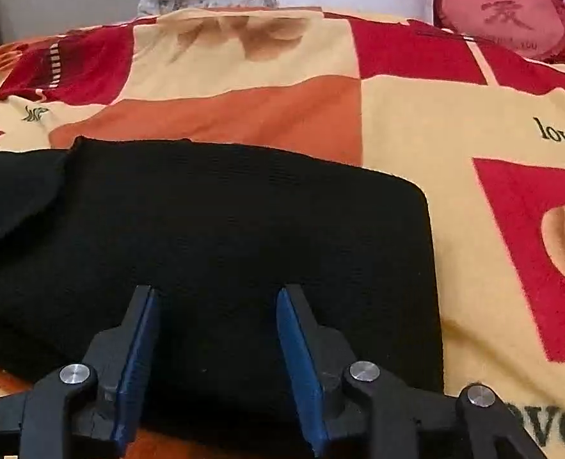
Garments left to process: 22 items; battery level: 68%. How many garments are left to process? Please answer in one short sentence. There are 22 garments left to process.
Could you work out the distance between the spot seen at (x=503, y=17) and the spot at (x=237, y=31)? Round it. That's roughly 29 in.
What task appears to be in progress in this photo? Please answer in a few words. Folding a black garment
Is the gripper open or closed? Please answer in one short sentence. The gripper is open.
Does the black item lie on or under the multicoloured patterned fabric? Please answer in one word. On
